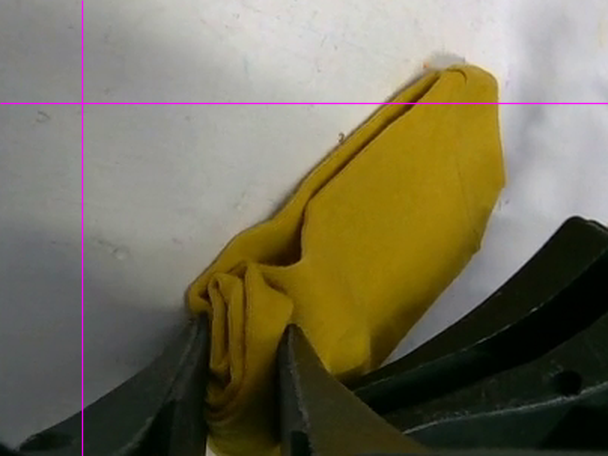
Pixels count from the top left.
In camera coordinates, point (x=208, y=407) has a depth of 5.5 inches.
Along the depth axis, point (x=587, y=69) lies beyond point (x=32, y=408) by 6.6 inches.
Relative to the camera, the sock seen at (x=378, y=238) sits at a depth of 7.5 inches.
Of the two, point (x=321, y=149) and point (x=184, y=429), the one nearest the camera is point (x=184, y=429).
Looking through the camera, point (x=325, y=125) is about 6.6 inches away.
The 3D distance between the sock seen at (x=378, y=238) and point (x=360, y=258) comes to 0.4 inches.
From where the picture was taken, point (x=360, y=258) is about 7.3 inches away.
